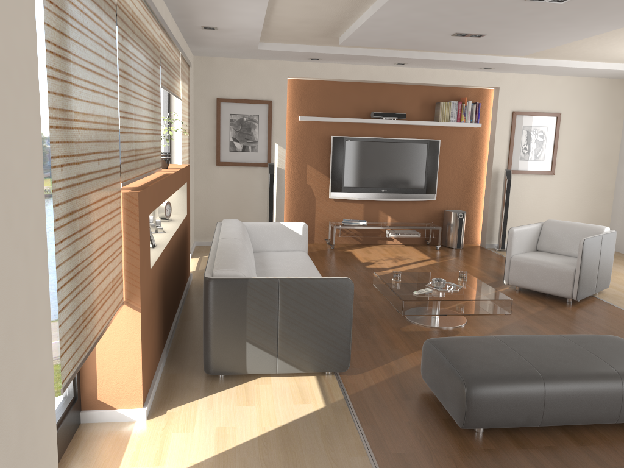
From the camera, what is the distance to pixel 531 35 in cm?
500

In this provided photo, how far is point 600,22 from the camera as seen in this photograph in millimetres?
4428

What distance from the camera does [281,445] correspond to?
265 centimetres

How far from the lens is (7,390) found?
1.39 meters

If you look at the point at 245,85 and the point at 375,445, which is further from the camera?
the point at 245,85

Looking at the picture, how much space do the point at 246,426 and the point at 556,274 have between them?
3.71m

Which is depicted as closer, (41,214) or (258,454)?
(41,214)

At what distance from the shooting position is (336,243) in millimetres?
7952

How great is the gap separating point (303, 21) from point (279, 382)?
3427 millimetres

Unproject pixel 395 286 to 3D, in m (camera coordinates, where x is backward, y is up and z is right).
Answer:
(-4.54, -0.44, 0.70)

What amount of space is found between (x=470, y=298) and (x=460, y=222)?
370 cm

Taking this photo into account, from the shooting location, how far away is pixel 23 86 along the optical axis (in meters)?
1.48

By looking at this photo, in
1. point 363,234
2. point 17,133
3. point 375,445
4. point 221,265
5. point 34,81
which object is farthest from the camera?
point 363,234

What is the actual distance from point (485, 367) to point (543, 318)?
226 cm

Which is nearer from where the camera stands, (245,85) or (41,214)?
(41,214)

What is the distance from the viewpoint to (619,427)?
294cm

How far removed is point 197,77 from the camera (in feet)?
23.1

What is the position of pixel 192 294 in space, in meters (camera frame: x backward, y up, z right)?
(-5.15, -0.57, -1.14)

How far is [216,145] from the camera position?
723 cm

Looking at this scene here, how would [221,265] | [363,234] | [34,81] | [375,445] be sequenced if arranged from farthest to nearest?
1. [363,234]
2. [221,265]
3. [375,445]
4. [34,81]

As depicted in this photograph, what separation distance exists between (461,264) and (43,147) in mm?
5480

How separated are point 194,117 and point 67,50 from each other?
17.9 feet

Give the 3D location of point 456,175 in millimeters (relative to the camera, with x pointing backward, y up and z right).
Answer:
(-8018, 872, 2138)
